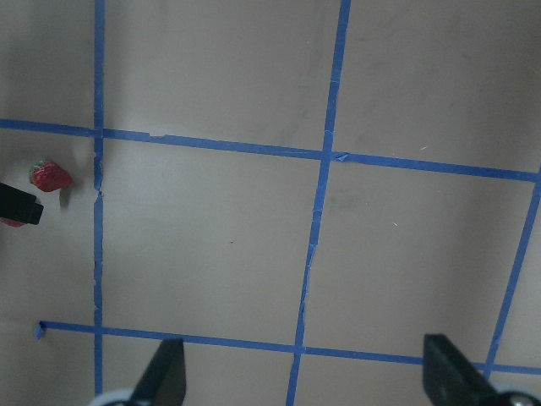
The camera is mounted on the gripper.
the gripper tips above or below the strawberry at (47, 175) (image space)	below
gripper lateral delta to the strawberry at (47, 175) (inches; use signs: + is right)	-10
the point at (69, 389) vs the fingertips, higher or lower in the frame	lower
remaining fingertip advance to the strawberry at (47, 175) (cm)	24
